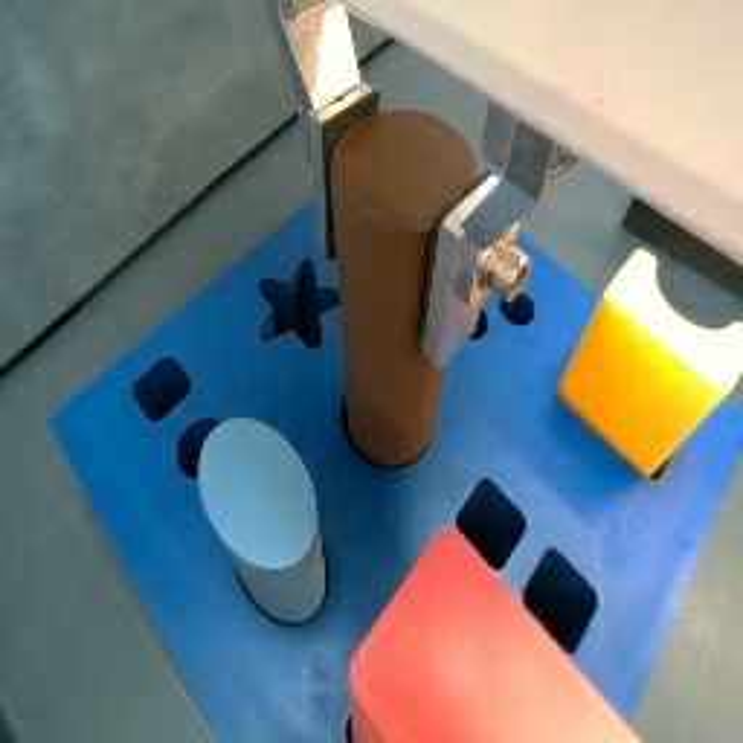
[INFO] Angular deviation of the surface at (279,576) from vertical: 1°
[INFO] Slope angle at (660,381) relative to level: 89°
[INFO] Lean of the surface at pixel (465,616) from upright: 89°
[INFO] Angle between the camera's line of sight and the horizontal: 55°
